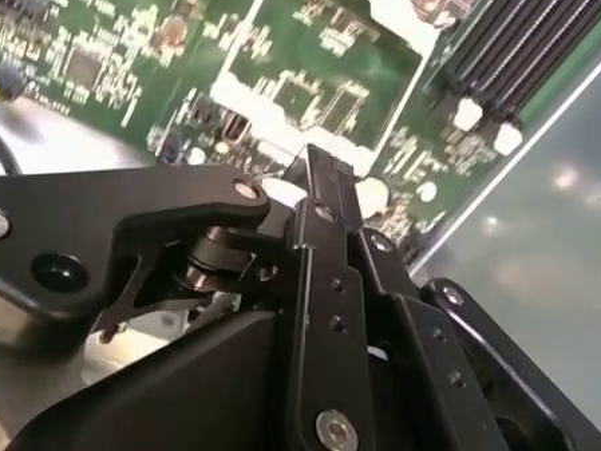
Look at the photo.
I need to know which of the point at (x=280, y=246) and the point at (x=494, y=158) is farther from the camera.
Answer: the point at (x=494, y=158)
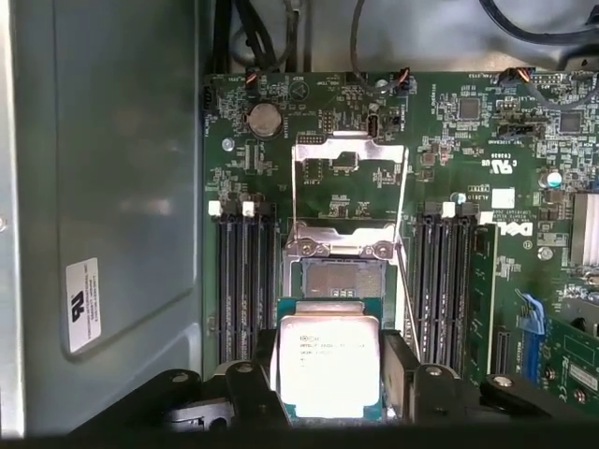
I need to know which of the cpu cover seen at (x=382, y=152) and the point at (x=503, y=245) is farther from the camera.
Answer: the point at (x=503, y=245)
